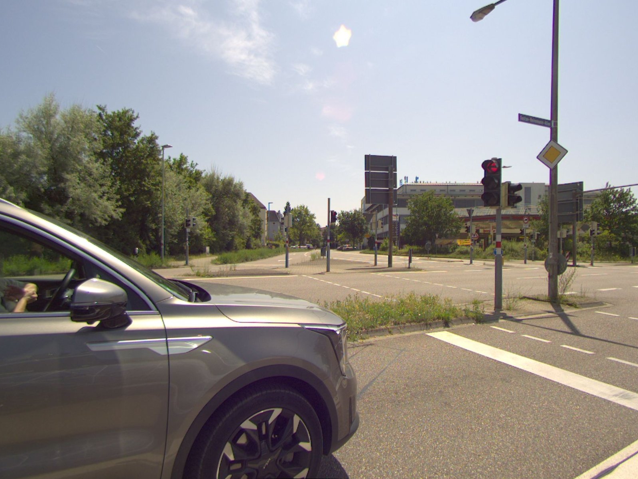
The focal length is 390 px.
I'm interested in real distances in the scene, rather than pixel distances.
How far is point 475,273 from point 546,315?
1064 centimetres

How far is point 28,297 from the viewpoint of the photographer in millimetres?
2777

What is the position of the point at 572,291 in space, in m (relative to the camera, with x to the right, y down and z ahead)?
(7.37, 1.44, 11.75)

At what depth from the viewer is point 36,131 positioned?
20.9 m

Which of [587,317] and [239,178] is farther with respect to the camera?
[239,178]

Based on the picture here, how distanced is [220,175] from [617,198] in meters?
50.8

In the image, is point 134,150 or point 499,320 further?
point 134,150

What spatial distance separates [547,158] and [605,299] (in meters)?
4.03

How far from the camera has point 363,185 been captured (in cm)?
2458

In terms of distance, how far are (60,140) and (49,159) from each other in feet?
5.36

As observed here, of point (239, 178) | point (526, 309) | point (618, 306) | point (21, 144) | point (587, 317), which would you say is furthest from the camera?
point (239, 178)

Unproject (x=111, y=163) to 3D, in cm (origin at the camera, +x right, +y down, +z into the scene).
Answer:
(-1303, -457, 2407)

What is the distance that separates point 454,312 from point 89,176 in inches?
865

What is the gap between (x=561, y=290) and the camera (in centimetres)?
1211

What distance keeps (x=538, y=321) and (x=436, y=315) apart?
79.6 inches

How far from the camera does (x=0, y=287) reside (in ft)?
7.74

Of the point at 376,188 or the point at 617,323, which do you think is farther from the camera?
the point at 376,188

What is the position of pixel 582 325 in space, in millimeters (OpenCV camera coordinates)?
(4915, 1543, 7547)

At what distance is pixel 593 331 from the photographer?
7.09 metres

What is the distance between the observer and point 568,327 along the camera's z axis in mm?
7388

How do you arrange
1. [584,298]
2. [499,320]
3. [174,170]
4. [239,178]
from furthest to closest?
[239,178] > [174,170] > [584,298] > [499,320]

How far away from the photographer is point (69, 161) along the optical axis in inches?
828

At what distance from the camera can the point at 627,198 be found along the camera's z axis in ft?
174
